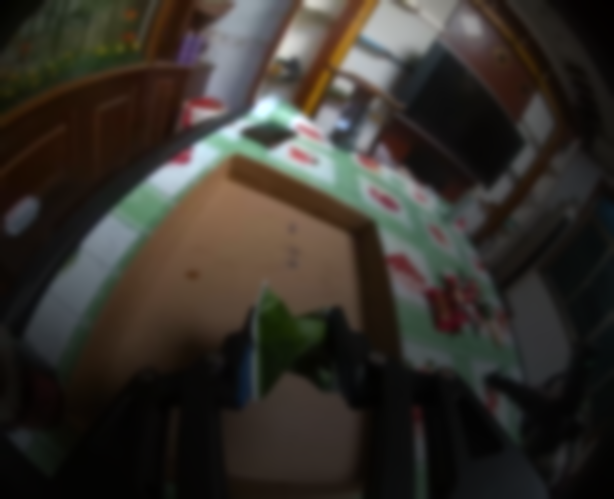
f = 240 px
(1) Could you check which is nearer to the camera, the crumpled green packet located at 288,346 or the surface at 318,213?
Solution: The crumpled green packet located at 288,346
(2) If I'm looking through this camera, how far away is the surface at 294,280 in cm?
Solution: 21.8 cm
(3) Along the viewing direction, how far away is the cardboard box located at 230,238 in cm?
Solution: 22.0 cm
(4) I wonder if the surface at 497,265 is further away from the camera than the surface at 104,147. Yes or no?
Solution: Yes
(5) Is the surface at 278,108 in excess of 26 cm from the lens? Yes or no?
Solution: Yes
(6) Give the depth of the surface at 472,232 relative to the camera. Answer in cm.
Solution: 202.6 cm
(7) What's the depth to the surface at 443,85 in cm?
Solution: 104.0 cm
